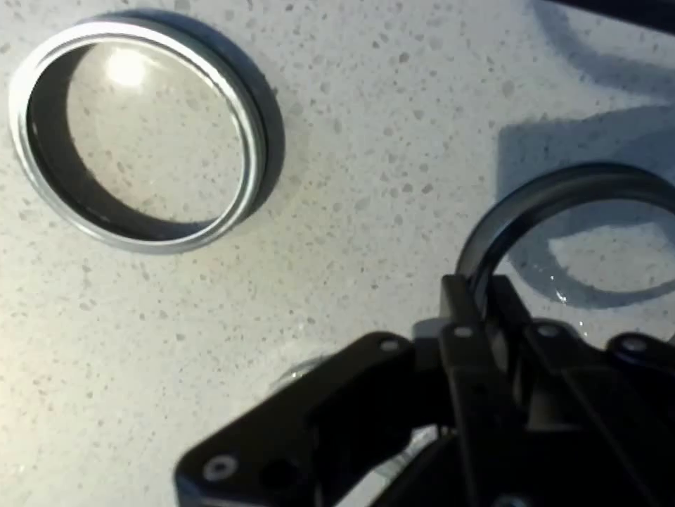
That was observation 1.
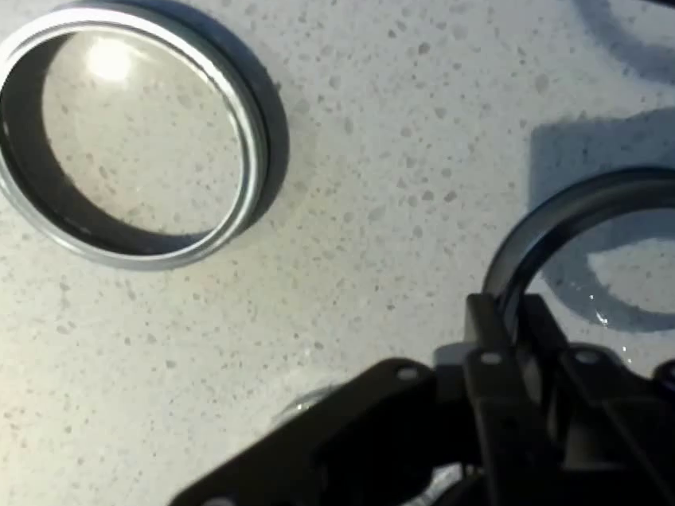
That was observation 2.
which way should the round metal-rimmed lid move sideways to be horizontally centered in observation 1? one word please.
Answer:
right
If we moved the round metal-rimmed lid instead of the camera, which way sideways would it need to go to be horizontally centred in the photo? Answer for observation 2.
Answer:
right
